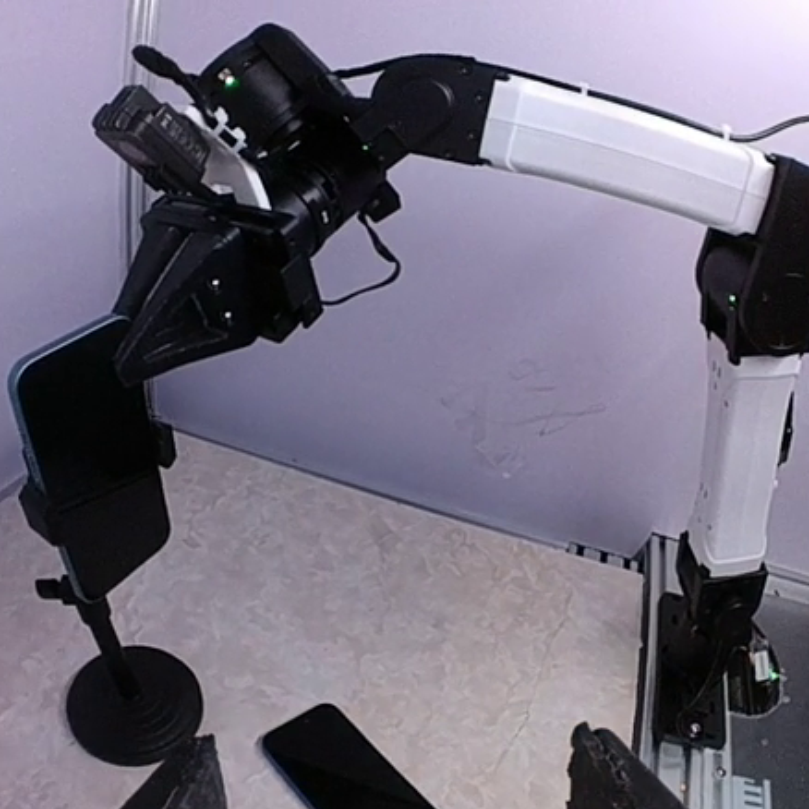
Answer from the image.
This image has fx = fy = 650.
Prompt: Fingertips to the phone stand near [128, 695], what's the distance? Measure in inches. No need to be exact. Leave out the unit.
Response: 17

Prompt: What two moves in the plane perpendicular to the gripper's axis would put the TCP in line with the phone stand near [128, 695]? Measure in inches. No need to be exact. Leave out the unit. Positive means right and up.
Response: -8, -11

